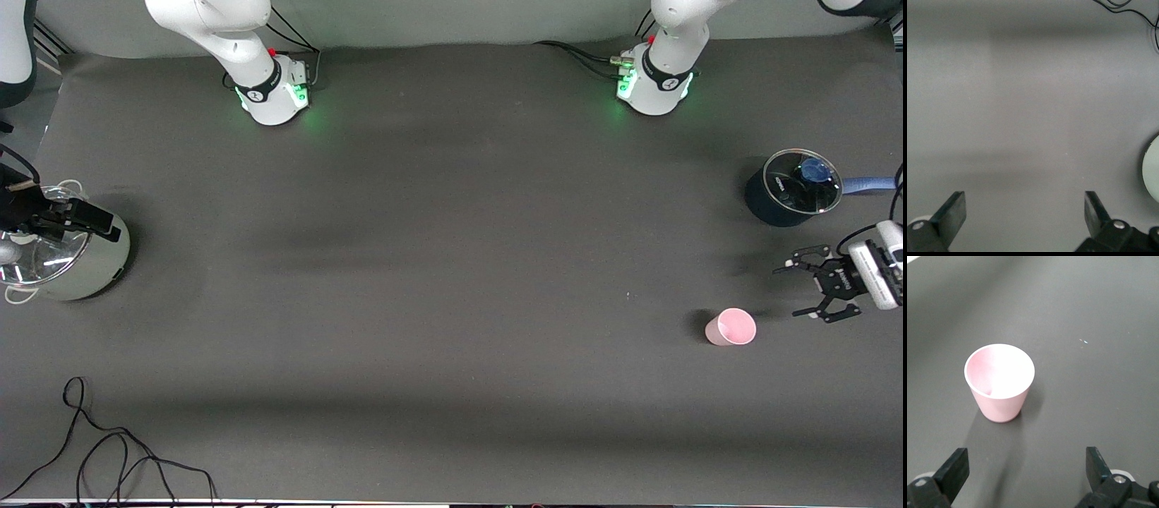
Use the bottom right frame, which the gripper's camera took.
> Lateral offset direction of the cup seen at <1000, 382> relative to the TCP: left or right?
Left.
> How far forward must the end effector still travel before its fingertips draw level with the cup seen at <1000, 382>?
12.7 centimetres.
